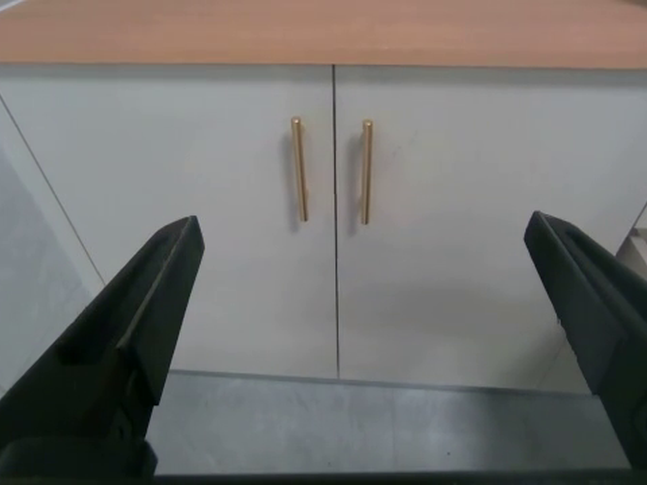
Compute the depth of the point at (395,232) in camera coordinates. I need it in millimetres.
approx. 612 millimetres

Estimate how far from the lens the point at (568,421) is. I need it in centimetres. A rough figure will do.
approx. 92 centimetres

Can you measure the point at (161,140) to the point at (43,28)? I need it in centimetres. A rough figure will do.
approx. 16 centimetres

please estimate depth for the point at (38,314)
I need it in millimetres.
approx. 654 millimetres

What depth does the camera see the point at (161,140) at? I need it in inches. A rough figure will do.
approx. 21 inches

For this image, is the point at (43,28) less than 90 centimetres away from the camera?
yes

